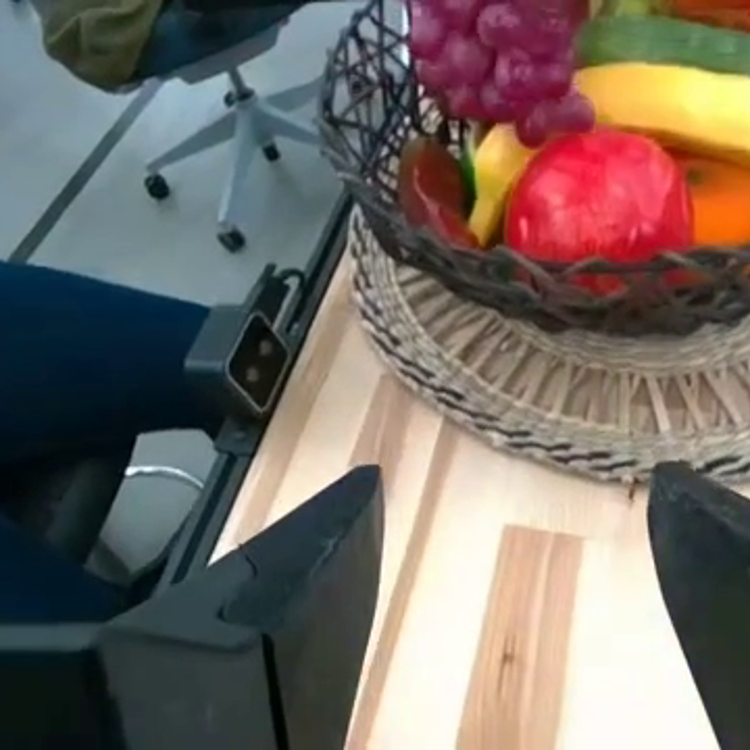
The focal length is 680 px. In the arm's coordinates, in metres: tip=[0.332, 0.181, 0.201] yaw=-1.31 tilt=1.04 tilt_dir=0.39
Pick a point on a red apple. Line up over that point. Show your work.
Red apple: pixel (613, 198)
Spot straight below the gripper: (591, 746)
Gap right in the picture: about 0.037 m
Gap up in the picture: about 0.173 m
Picture right, in the arm's axes = (cos(yaw), sin(yaw)) = (cos(-1.31), sin(-1.31)) = (0.258, -0.966)
Picture up, in the arm's axes = (-sin(yaw), cos(yaw)) = (0.966, 0.258)
Move = gap right * picture right + gap up * picture up = 0.037 * (0.258, -0.966) + 0.173 * (0.966, 0.258) = (0.177, 0.009) m
Target = tip + move = (0.332, 0.181) + (0.177, 0.009) = (0.509, 0.190) m
Length of the move = sqrt(0.177^2 + 0.009^2) = 0.177 m
Lined up before moving (within 0.02 m)? 0.177 >= 0.02, so no
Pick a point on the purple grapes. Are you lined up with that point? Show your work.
Purple grapes: pixel (498, 51)
Spot straight below the gripper: (591, 746)
Gap right in the picture: about 0.000 m
Gap up in the picture: about 0.228 m
Picture right, in the arm's axes = (cos(yaw), sin(yaw)) = (cos(-1.31), sin(-1.31)) = (0.258, -0.966)
Picture up, in the arm's axes = (-sin(yaw), cos(yaw)) = (0.966, 0.258)
Move = gap right * picture right + gap up * picture up = 0.000 * (0.258, -0.966) + 0.228 * (0.966, 0.258) = (0.220, 0.059) m
Target = tip + move = (0.332, 0.181) + (0.220, 0.059) = (0.552, 0.240) m
Length of the move = sqrt(0.220^2 + 0.059^2) = 0.228 m
Lined up (within 0.02 m)? 0.228 >= 0.02, so no
